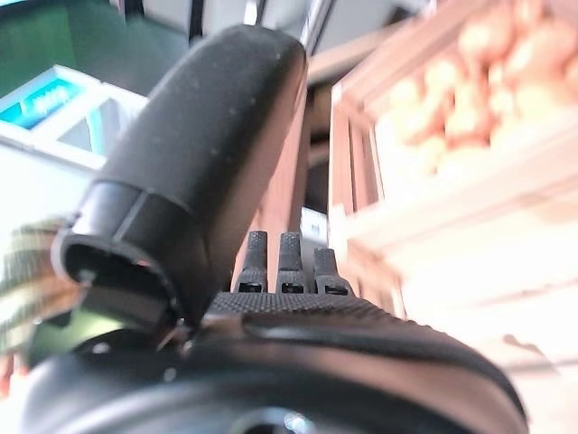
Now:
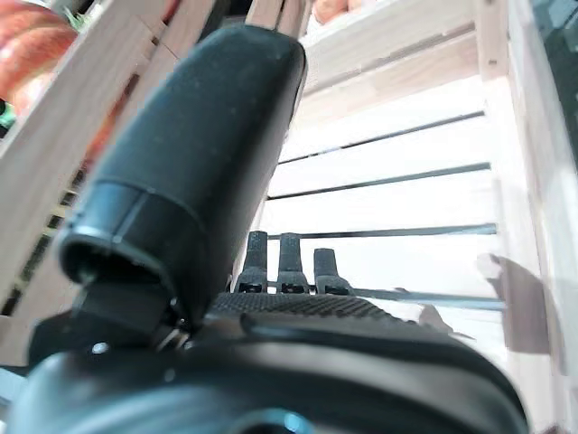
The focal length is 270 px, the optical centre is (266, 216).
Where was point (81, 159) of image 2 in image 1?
hidden
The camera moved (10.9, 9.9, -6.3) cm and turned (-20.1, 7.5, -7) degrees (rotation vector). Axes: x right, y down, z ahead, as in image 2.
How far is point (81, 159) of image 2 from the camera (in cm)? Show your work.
Same point in image 1: hidden, so can't triangulate
Estimated depth: about 31.9 cm
